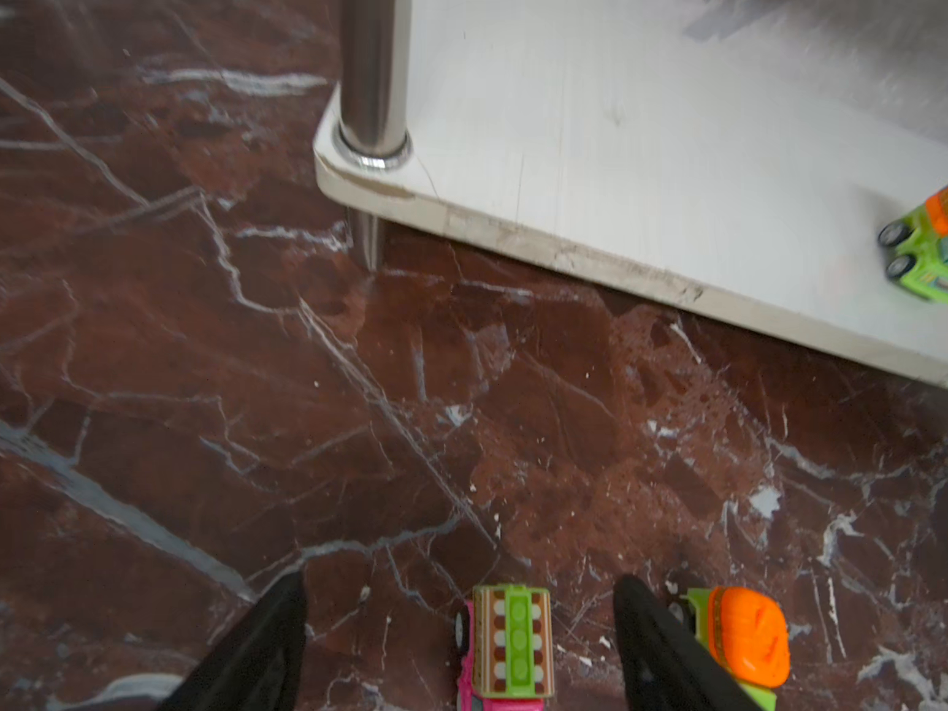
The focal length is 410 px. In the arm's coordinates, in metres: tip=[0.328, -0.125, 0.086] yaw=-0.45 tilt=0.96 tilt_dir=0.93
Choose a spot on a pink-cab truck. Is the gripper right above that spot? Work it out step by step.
Pink-cab truck: at (504, 619)
Where the gripper would land: (407, 600)
Gap right in the picture ≈ 0.028 m
Gap up in the picture ≈ -0.005 m
Picture right, in the arm's axes = (cos(yaw), sin(yaw)) = (cos(-0.45), sin(-0.45)) = (0.900, -0.435)
Picture up, in the arm's axes = (-sin(yaw), cos(yaw)) = (0.435, 0.900)
Move = gap right × picture right + gap up × picture up = 0.028 × (0.900, -0.435) + (-0.005) × (0.435, 0.900) = (0.023, -0.017) m
Target = tip + move = (0.328, -0.125) + (0.023, -0.017) = (0.351, -0.142) m
Distance to move = √(0.023² + (-0.017)²) = 0.029 m
Lined up (within 0.02 m)? 0.029 ≥ 0.02, so no
